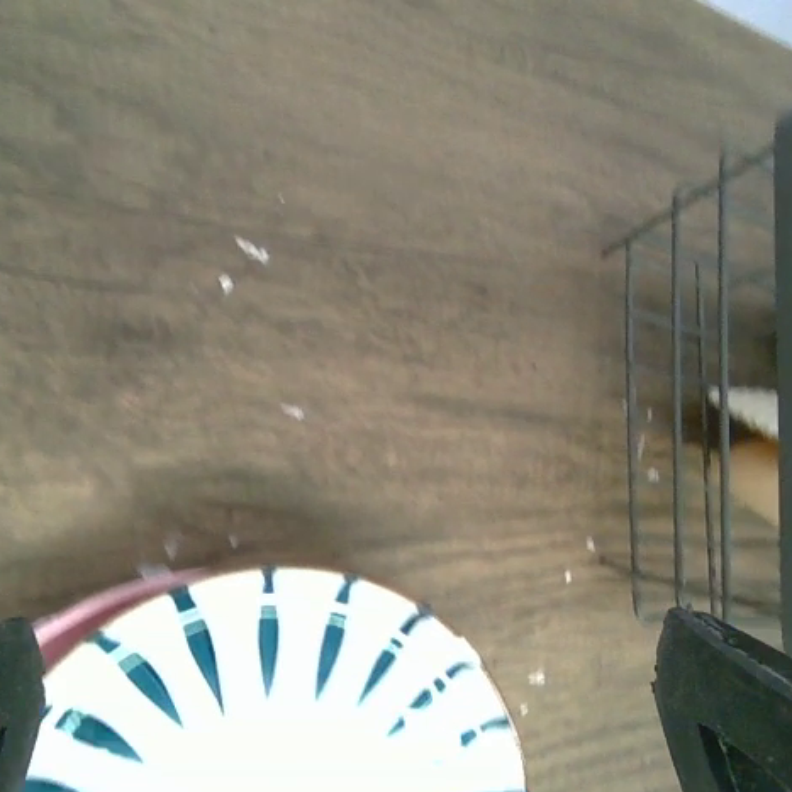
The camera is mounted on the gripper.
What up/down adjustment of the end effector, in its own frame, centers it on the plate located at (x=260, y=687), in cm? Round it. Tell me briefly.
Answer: Go 12 centimeters down.
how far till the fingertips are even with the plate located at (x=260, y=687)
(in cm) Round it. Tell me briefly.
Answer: It's 10 centimeters.
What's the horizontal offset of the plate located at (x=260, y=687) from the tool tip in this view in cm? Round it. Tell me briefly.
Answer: Looks like 3 centimeters left.
